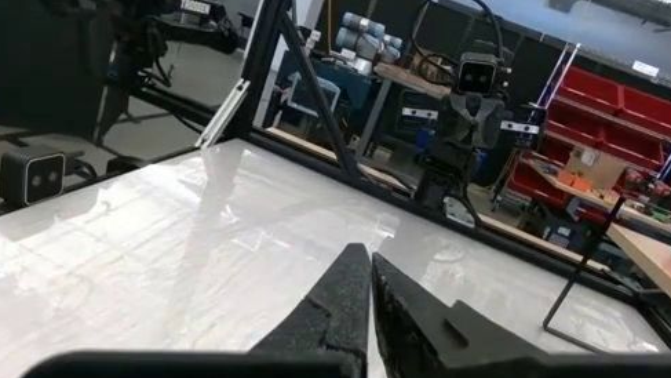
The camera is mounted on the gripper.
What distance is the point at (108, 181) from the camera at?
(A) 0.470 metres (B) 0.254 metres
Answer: (A) 0.470 metres
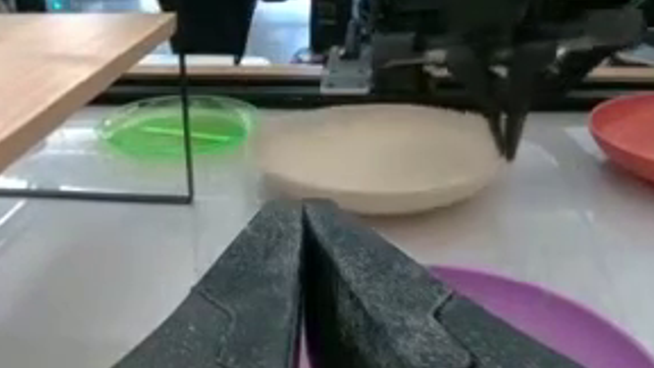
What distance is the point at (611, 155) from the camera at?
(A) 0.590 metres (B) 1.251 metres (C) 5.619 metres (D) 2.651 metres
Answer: (A) 0.590 metres
